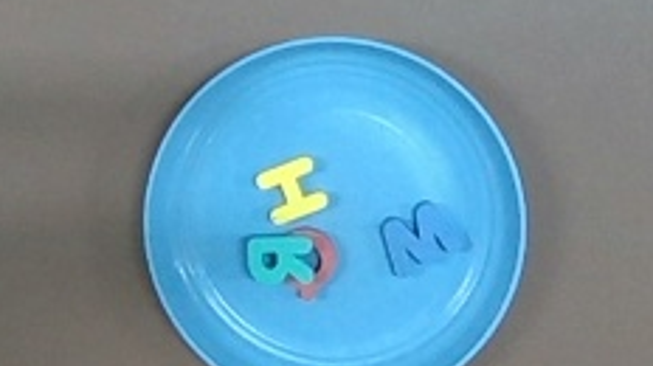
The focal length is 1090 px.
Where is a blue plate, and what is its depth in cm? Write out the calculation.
Position in the image: (336, 204)
Endpoints: (144, 225), (524, 225)
Size in pixels = 524 - 144 = 380 px
True size ~ 19.8 cm
Distance from the camera = focal length * true size / size in pixels = 1090 * 19.8 / 380 = 56.8 cm
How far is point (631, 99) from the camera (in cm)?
57.0
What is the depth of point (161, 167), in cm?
57.0
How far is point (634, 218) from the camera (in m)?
0.57
